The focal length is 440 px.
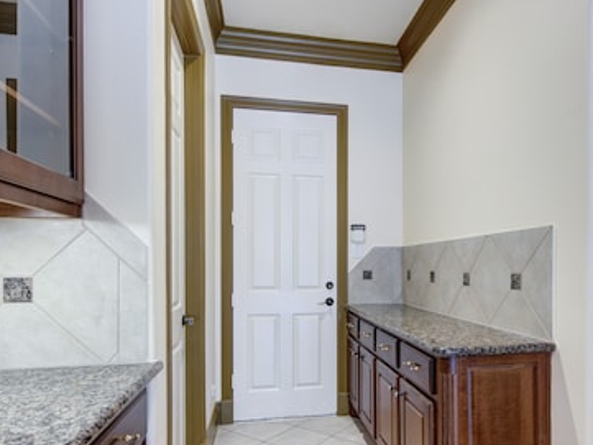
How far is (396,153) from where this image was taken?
12.2ft

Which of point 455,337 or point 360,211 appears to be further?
point 360,211

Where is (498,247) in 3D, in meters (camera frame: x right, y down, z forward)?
(1.03, 0.13, 2.12)

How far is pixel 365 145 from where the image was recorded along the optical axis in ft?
12.2

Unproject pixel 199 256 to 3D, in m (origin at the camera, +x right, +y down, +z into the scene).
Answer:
(-0.57, 0.23, 2.77)

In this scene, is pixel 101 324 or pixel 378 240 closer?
pixel 101 324

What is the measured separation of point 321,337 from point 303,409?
0.59 m

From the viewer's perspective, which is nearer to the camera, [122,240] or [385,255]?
[122,240]

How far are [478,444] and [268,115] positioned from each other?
111 inches

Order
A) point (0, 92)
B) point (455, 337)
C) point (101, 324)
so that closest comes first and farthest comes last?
1. point (0, 92)
2. point (101, 324)
3. point (455, 337)

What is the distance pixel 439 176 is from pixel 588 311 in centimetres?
159

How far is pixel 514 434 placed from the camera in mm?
1633

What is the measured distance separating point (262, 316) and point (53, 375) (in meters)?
2.18

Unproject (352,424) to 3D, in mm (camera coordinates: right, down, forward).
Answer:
(435, 1547, 3201)

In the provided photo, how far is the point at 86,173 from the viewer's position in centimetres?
155

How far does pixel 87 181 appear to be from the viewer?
154 cm

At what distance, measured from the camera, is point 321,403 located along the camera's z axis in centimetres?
343

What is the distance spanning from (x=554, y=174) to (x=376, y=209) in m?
1.96

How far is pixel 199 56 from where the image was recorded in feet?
9.59

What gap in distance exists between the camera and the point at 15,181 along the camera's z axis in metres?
1.12

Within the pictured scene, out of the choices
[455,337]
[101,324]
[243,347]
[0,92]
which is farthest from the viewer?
[243,347]

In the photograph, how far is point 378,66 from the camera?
12.4 ft

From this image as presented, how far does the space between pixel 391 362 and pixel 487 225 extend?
896 millimetres
